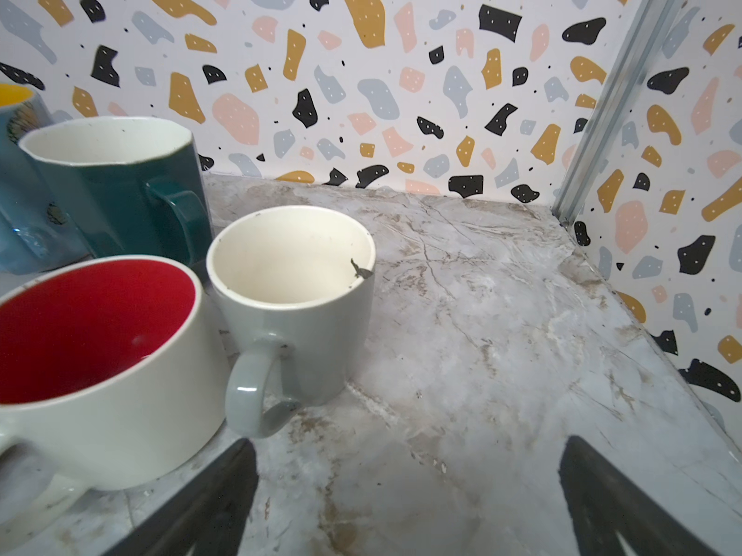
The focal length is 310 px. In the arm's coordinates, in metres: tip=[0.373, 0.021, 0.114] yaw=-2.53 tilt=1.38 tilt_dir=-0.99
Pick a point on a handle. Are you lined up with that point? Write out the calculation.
Handle: at (254, 423)
Where the gripper would land, going straight down: (381, 555)
Gap right in the image ~ -0.058 m
Gap up in the image ~ 0.022 m
Image right, in the arm's axes = (cos(yaw), sin(yaw)) = (cos(-2.53), sin(-2.53)) = (-0.819, -0.574)
Image up, in the arm's axes = (-sin(yaw), cos(yaw)) = (0.574, -0.819)
Move = gap right * image right + gap up * image up = -0.058 * (-0.819, -0.574) + 0.022 * (0.574, -0.819) = (0.060, 0.015) m
Goal = tip + move = (0.373, 0.021) + (0.060, 0.015) = (0.433, 0.036) m
Distance to move = sqrt(0.060**2 + 0.015**2) = 0.062 m
Lined up (within 0.02 m)? 0.062 >= 0.02, so no
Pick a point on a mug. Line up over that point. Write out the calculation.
Mug: at (291, 261)
Where the gripper would land, going straight down: (381, 555)
Gap right in the image ~ -0.071 m
Gap up in the image ~ 0.123 m
Image right, in the arm's axes = (cos(yaw), sin(yaw)) = (cos(-2.53), sin(-2.53)) = (-0.819, -0.574)
Image up, in the arm's axes = (-sin(yaw), cos(yaw)) = (0.574, -0.819)
Move = gap right * image right + gap up * image up = -0.071 * (-0.819, -0.574) + 0.123 * (0.574, -0.819) = (0.129, -0.060) m
Goal = tip + move = (0.373, 0.021) + (0.129, -0.060) = (0.502, -0.039) m
Distance to move = sqrt(0.129**2 + (-0.060)**2) = 0.142 m
Lined up to begin with (within 0.02 m)? 0.142 >= 0.02, so no
